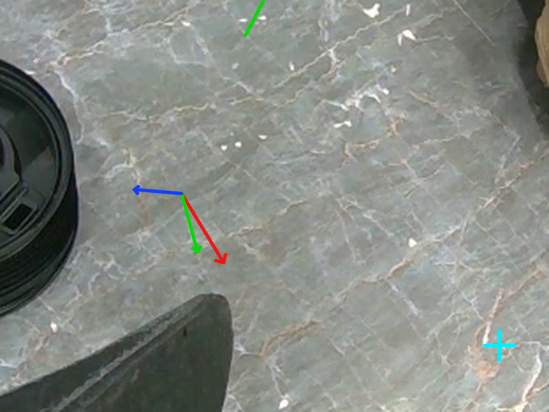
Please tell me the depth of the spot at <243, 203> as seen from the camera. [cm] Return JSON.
{"value_cm": 39.8}
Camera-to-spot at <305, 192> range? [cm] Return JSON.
{"value_cm": 40.5}
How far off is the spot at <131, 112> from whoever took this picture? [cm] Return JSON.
{"value_cm": 40.5}
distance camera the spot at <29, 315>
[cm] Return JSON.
{"value_cm": 36.7}
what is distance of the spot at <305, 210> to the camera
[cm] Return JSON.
{"value_cm": 40.2}
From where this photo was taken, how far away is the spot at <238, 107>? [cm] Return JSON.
{"value_cm": 41.5}
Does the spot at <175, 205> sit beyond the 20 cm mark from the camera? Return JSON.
{"value": true}
